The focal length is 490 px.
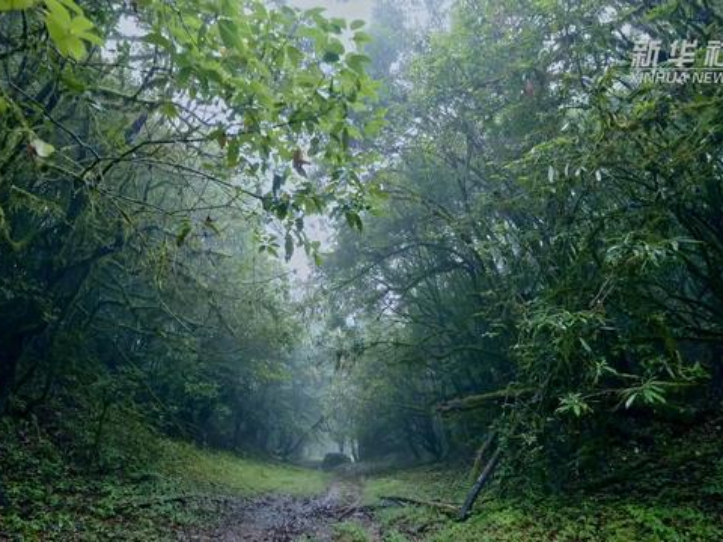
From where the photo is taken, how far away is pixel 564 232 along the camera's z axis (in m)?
7.08

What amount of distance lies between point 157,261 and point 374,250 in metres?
9.83

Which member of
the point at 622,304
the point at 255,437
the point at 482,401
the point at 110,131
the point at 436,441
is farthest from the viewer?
the point at 255,437

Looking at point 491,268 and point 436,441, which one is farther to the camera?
point 436,441

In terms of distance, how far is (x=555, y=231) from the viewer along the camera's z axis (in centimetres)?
776

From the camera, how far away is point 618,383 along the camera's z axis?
8255 mm

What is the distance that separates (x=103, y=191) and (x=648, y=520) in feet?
22.5

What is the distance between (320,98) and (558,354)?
5.11 meters

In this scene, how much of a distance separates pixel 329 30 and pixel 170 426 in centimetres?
1916

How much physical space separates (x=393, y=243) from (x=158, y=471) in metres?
8.94

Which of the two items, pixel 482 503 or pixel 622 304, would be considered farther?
pixel 482 503

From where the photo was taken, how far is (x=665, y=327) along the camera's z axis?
610 cm

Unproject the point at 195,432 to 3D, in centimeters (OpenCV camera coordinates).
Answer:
(-745, 723, 2119)

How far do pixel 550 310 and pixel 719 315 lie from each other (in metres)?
3.21

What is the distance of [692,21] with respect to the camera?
6.39 metres

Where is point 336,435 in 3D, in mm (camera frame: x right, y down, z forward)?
(-1799, 11472, 33952)

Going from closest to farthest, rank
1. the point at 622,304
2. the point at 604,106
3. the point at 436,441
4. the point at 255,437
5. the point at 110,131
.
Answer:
1. the point at 110,131
2. the point at 604,106
3. the point at 622,304
4. the point at 436,441
5. the point at 255,437

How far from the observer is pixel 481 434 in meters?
13.7

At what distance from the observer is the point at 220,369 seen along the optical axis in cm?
2055

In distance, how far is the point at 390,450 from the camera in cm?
3043

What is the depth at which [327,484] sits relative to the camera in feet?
65.3

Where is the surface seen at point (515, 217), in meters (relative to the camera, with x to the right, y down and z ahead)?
(3.35, -1.18, 11.09)

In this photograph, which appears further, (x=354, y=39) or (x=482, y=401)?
(x=482, y=401)
